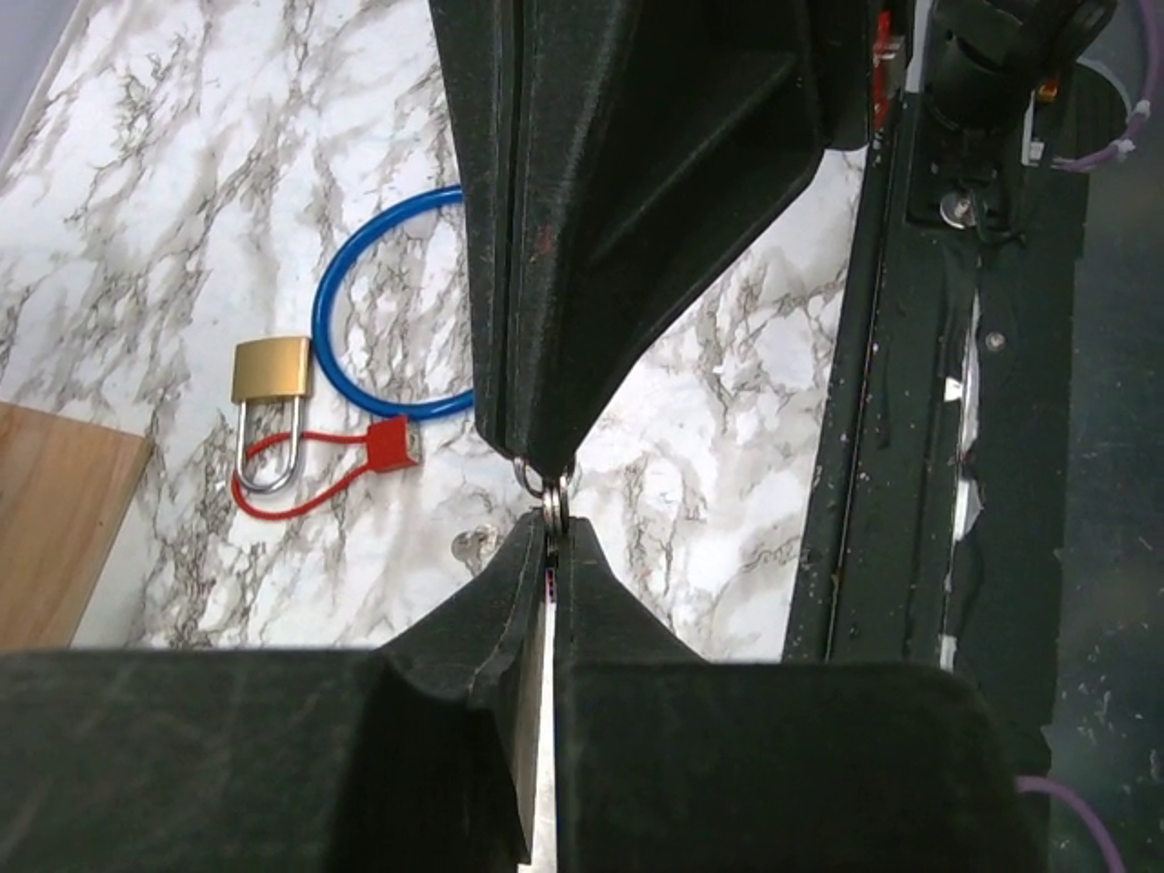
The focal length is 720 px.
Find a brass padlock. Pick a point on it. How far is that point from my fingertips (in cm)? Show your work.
Where the fingertips would meet: pixel (556, 535), depth: about 14.9 cm
Brass padlock: pixel (273, 368), depth: about 50.7 cm
Forward = object depth - fingertip depth = 50.7 - 14.9 = 35.8 cm
Right of the fingertips: about -21.7 cm
Down from the fingertips: about -7.4 cm
Total distance = sqrt(forward^2 + right^2 + down^2) = sqrt(35.8^2 + (-21.7)^2 + (-7.4)^2) = 42.5 cm
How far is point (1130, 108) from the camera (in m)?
0.496
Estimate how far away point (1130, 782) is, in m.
0.387
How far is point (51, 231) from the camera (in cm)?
58.8
